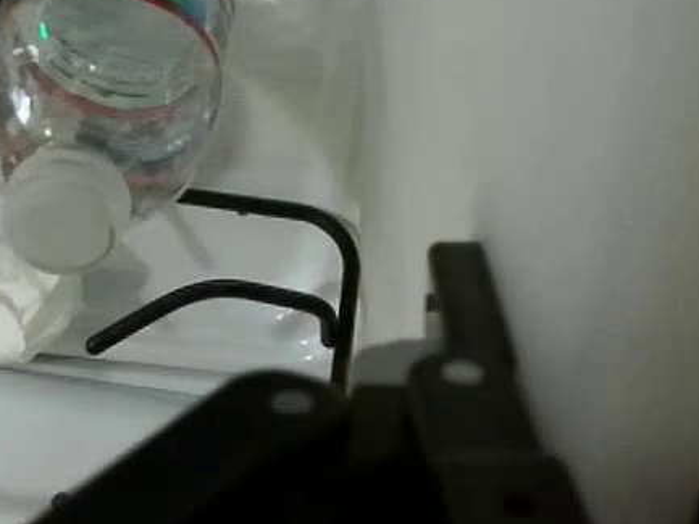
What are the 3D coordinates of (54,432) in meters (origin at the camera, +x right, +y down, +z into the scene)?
(-0.130, 0.075, 0.518)

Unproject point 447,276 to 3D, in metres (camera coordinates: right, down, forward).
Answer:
(0.013, 0.002, 0.155)

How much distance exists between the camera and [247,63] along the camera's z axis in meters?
0.454

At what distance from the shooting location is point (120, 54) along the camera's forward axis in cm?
27.8

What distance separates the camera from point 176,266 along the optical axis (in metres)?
0.512

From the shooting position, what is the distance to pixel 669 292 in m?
0.113

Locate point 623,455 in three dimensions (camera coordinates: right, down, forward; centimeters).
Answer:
(2.7, 1.9, 12.1)

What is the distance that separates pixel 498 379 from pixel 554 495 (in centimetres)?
2.8

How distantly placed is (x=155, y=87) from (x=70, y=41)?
0.076 feet

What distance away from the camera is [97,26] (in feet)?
0.915

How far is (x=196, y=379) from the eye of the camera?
54.1 centimetres

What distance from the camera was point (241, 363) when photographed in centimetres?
53.8

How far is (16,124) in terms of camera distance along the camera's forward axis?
27.9cm

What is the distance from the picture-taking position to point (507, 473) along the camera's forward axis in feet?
0.337

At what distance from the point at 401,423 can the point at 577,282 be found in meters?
0.024

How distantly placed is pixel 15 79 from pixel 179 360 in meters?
0.267

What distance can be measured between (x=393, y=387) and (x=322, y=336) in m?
0.392
